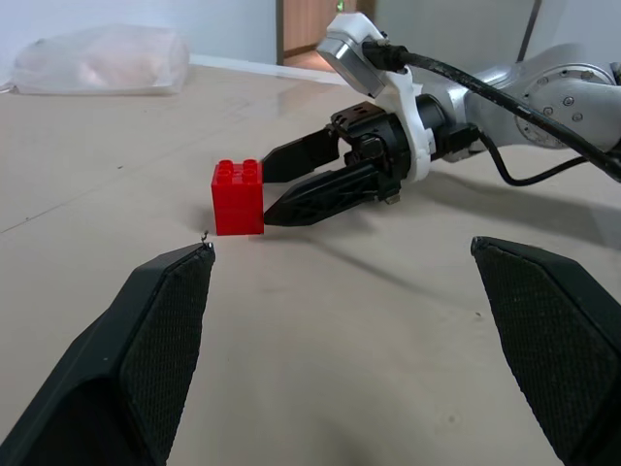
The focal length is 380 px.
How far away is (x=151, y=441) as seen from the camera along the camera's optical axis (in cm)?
6.4

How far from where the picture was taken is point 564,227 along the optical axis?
0.278m

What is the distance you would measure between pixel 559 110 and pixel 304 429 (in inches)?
9.37

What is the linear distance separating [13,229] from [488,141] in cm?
33.4

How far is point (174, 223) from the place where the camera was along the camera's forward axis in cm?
27.2

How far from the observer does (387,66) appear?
212 millimetres

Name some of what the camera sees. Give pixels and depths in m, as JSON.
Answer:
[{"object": "red cube", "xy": [239, 197], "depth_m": 0.240}]

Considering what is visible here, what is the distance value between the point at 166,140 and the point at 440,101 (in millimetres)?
294

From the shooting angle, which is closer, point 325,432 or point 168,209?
point 325,432

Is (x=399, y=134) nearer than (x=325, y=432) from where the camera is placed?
No

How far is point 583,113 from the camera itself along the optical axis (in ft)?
0.757

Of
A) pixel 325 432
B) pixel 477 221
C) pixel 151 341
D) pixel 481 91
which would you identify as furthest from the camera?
pixel 477 221

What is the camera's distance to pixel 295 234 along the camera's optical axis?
260 mm

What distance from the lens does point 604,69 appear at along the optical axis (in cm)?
22.7

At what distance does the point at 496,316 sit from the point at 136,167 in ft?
1.132

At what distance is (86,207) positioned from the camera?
0.952 feet

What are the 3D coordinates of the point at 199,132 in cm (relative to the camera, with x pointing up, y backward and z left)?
(11.8, -44.2, 12.8)

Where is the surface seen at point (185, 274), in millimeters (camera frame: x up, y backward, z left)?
(-9, -82, 27)
